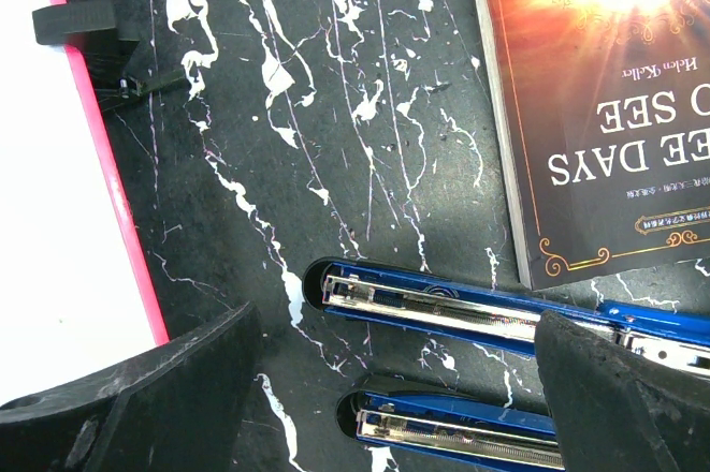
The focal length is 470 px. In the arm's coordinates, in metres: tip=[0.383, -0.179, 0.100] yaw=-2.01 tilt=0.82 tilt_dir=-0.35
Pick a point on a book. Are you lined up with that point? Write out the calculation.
Book: pixel (667, 97)
Spot straight below the gripper: (408, 293)
Gap right in the picture ≈ 0.113 m
Gap up in the picture ≈ 0.086 m
Picture right, in the arm's axes = (cos(yaw), sin(yaw)) = (cos(-2.01), sin(-2.01)) = (-0.425, -0.905)
Picture up, in the arm's axes = (-sin(yaw), cos(yaw)) = (0.905, -0.425)
Move = gap right × picture right + gap up × picture up = 0.113 × (-0.425, -0.905) + 0.086 × (0.905, -0.425) = (0.030, -0.139) m
Target = tip + move = (0.383, -0.179) + (0.030, -0.139) = (0.413, -0.318) m
Distance to move = √(0.030² + (-0.139)²) = 0.142 m
Lined up (within 0.02 m)? 0.142 ≥ 0.02, so no
